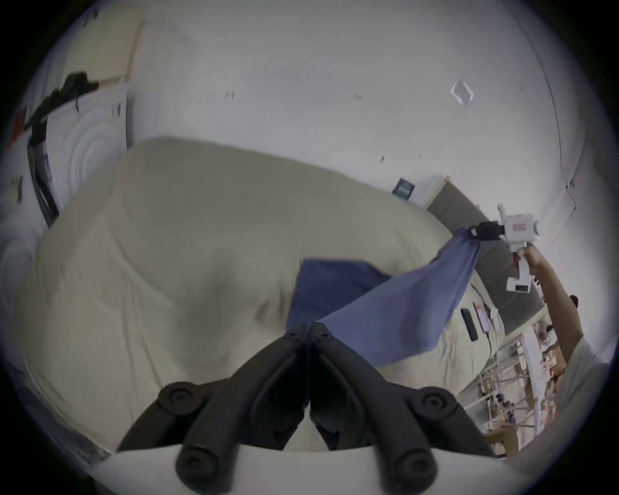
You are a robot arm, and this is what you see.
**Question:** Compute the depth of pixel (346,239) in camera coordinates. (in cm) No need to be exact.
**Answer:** 57 cm from the camera.

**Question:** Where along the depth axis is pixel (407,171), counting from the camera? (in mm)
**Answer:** 1124 mm, roughly.

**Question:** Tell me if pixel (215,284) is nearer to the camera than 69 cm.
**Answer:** Yes

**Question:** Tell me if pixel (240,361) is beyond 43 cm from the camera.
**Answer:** No

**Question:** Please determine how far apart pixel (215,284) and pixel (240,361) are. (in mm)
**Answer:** 152 mm or so.

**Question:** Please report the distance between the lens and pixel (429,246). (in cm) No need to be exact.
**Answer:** Depth: 80 cm.

